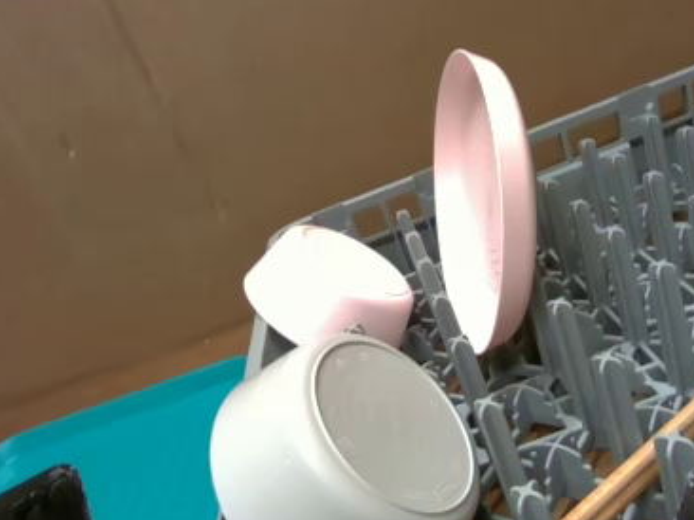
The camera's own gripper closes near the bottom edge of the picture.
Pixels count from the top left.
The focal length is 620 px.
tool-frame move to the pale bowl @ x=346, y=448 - 1.3 centimetres left, 8.1 centimetres down, 10.7 centimetres forward
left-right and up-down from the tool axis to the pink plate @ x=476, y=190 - 6.6 centimetres right, 5.4 centimetres down
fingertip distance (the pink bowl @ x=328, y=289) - 29.0 centimetres
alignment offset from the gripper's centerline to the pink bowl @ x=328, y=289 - 3.3 centimetres left, 9.6 centimetres down
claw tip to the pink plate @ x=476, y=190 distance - 35.5 centimetres
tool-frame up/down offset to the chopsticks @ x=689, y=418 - 9.6 centimetres down
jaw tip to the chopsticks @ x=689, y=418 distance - 21.9 centimetres
